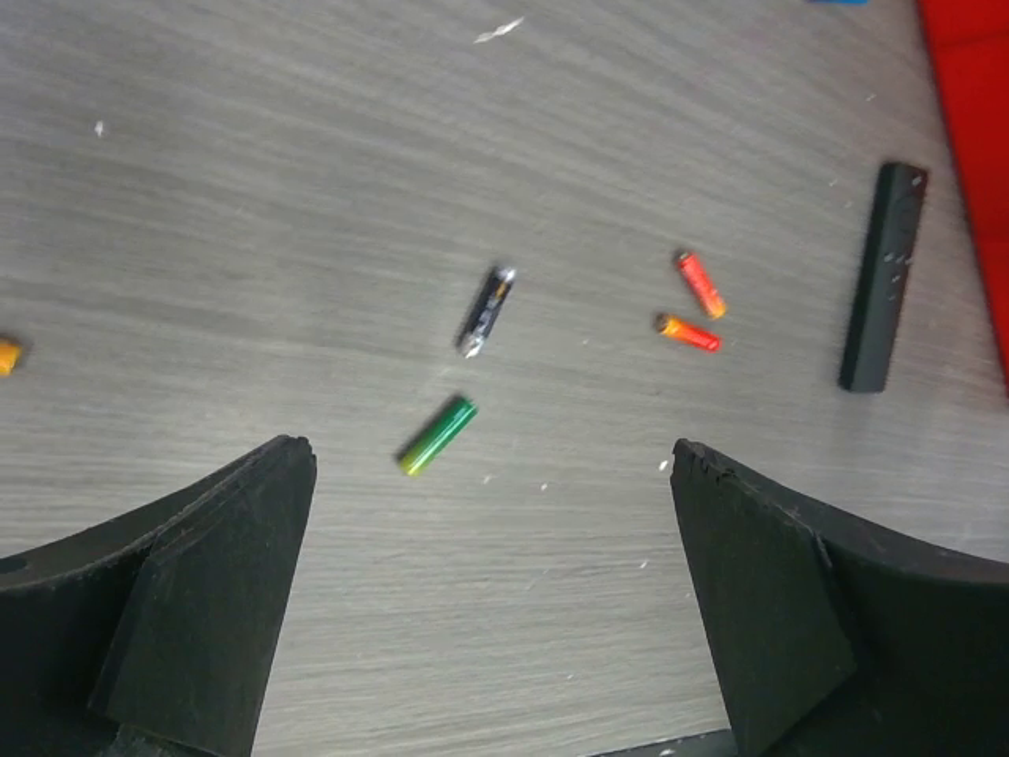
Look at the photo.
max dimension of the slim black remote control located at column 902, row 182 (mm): 148
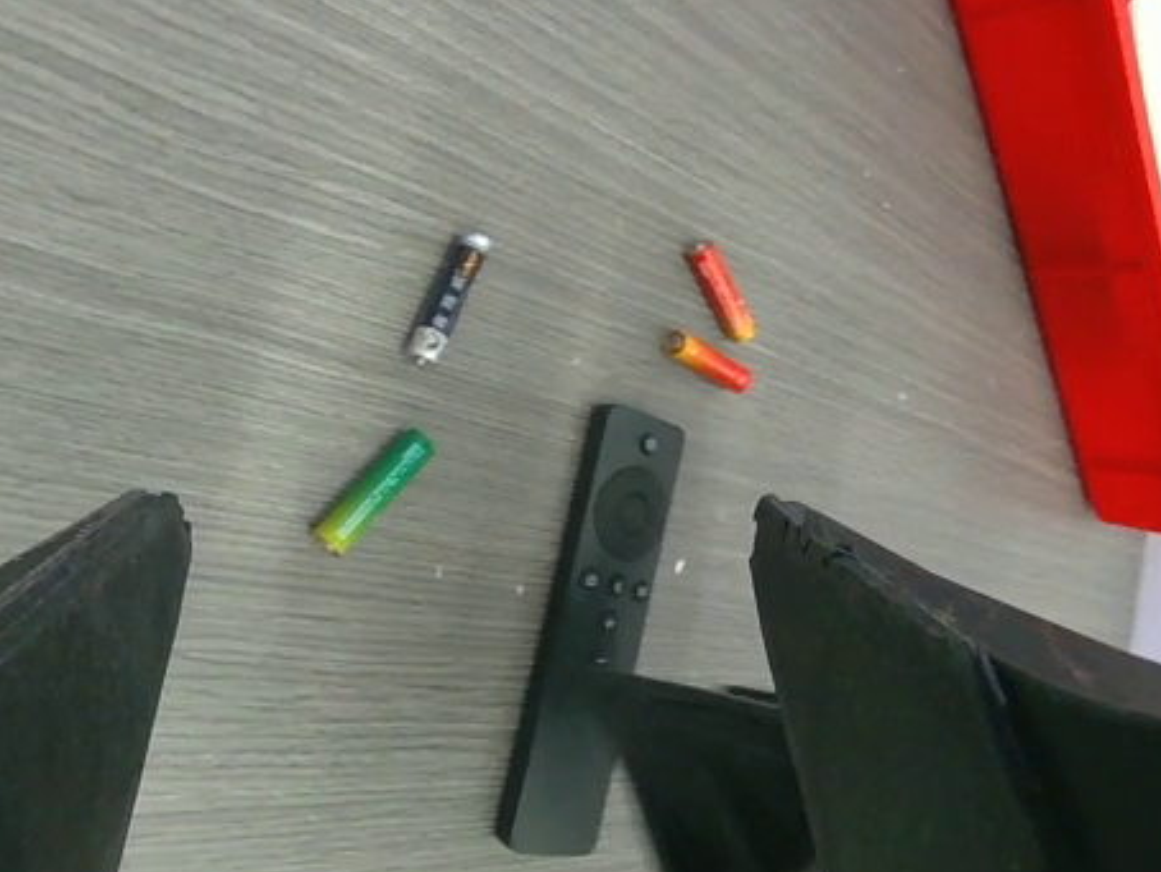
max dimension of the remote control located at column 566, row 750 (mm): 148
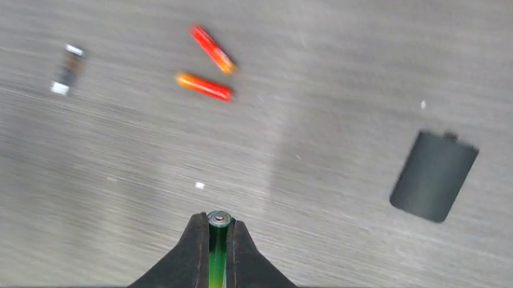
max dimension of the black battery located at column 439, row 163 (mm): 60
